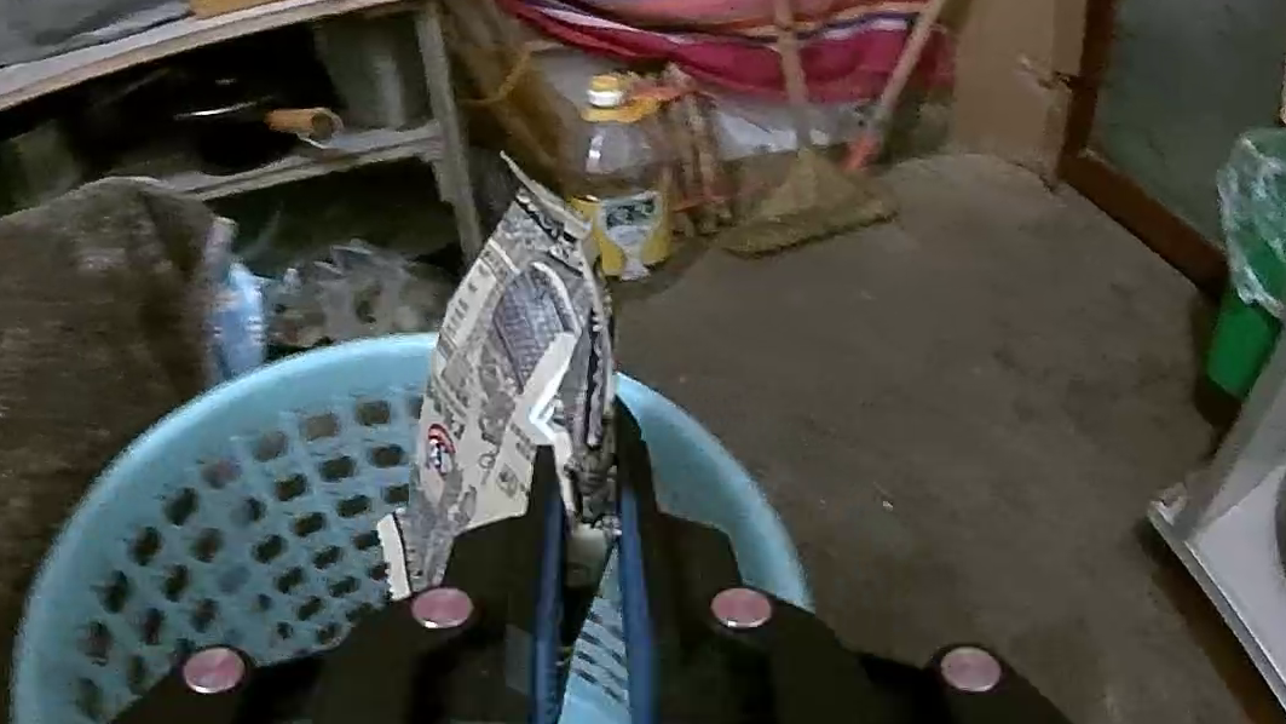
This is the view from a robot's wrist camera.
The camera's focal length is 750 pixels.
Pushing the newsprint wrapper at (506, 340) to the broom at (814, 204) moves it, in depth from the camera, farther
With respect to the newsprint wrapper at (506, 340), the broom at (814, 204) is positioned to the right in the frame.
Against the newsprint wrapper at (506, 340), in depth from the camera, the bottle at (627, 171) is farther.
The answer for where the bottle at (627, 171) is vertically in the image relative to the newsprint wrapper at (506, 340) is up.
